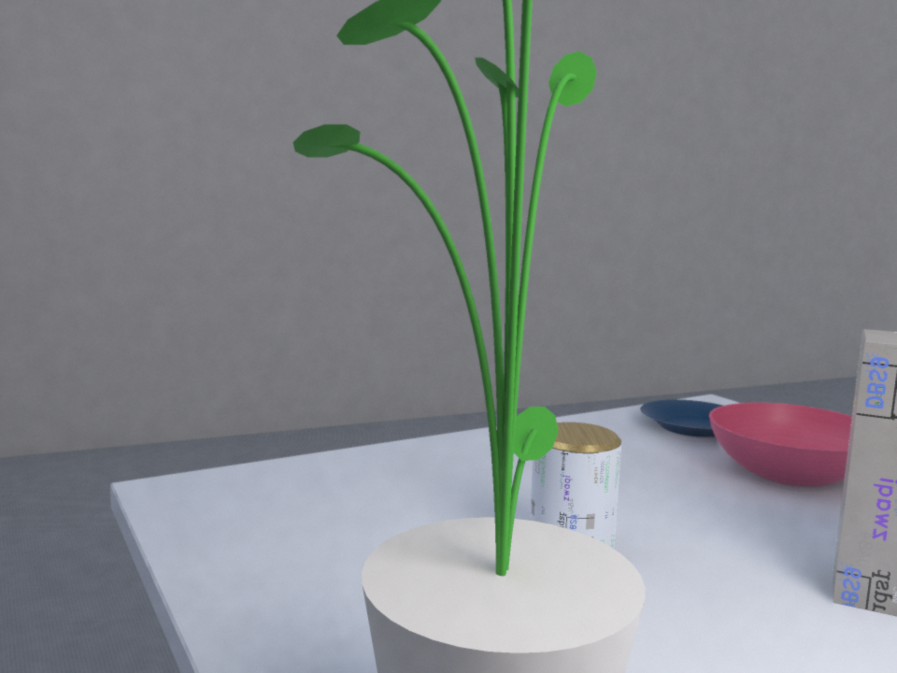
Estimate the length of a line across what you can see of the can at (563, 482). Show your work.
True size ≈ 7.1 cm
Edges: (532, 481), (617, 486)
Size in pixels = √((617 - 532)² + (486 - 481)²) = 85 px
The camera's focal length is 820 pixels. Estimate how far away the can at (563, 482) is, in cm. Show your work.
Distance from the camera = focal length · true size / size in pixels = 820 · 7.1 / 85 = 68.5 cm
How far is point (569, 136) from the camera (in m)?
4.01
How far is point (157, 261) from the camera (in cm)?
335.8
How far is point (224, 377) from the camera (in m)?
3.55
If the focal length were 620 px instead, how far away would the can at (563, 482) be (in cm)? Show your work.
Distance from the camera = focal length · true size / size in pixels = 620 · 7.1 / 85 = 51.8 cm
